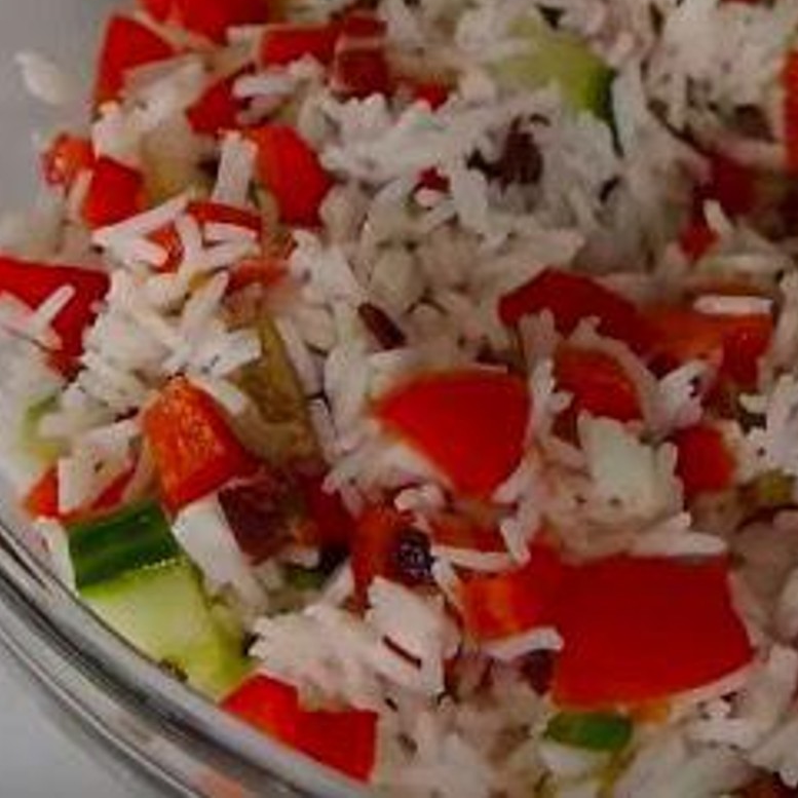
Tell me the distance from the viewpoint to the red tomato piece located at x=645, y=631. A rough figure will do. 16 in
